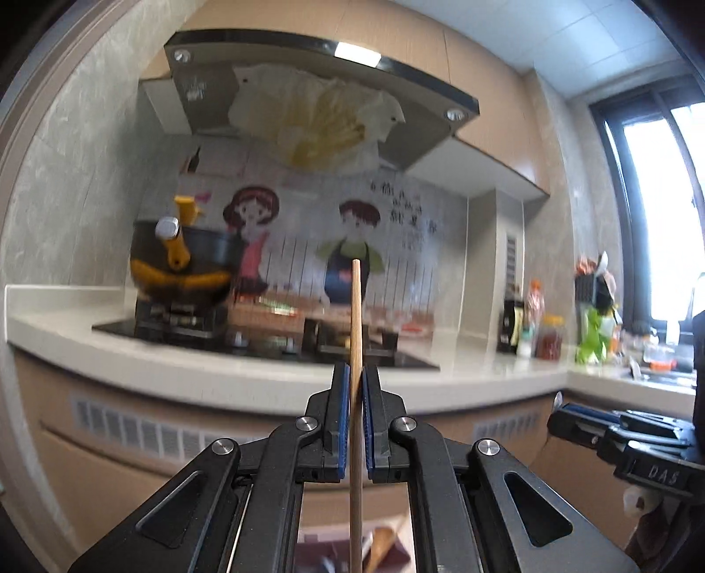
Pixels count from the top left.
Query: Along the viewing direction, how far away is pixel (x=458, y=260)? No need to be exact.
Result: About 113 cm.
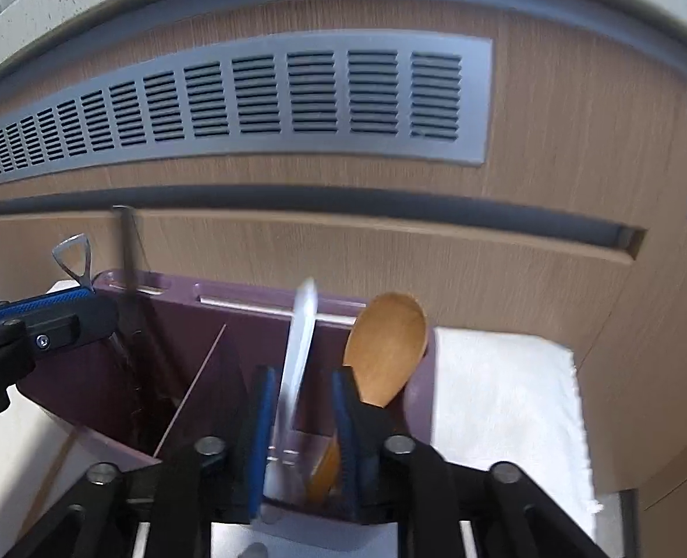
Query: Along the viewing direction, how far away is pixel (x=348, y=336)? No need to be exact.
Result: About 15 cm.
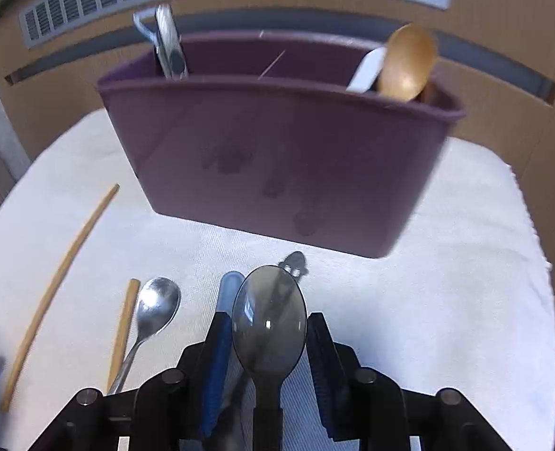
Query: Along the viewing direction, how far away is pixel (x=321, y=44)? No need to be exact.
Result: About 15 cm.
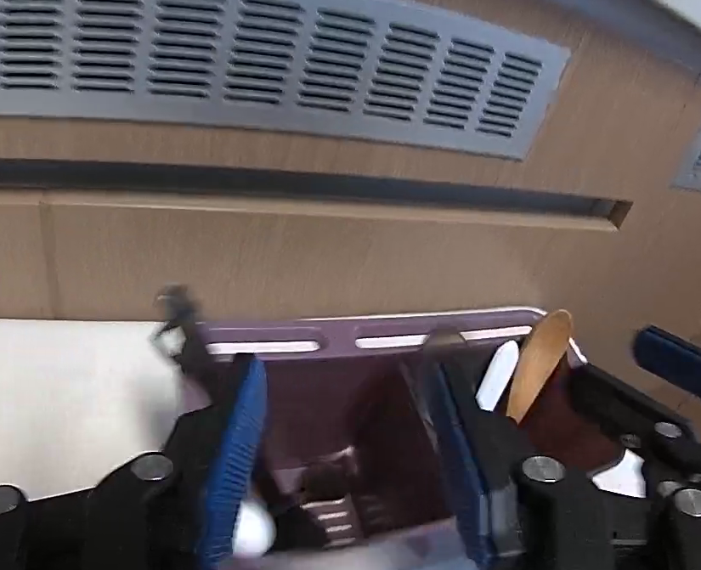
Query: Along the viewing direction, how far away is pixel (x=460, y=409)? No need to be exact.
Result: About 10 cm.
